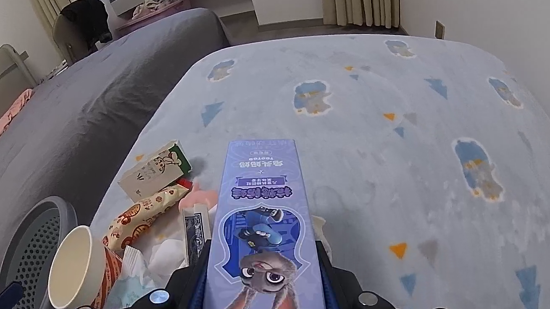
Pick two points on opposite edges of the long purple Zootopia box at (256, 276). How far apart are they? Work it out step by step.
Physical size ≈ 4.3 cm
Edges: (206, 277), (320, 276)
Apparent size = sqrt((320 - 206)^2 + (277 - 276)^2) = 114 px
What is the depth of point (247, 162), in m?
0.147
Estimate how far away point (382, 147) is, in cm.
25.6
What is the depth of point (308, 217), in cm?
11.4
